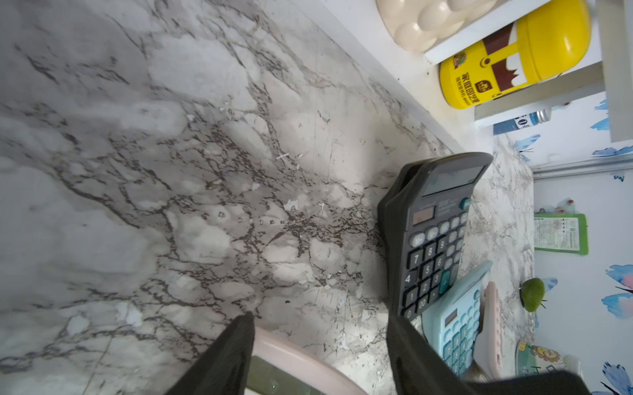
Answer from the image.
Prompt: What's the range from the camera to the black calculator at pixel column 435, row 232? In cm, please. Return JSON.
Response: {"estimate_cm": 19.4}

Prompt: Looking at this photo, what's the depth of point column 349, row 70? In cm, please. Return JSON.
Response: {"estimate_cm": 21.1}

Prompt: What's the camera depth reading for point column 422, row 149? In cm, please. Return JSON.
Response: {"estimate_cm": 28.3}

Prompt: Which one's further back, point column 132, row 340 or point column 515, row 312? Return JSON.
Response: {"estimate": "point column 515, row 312"}

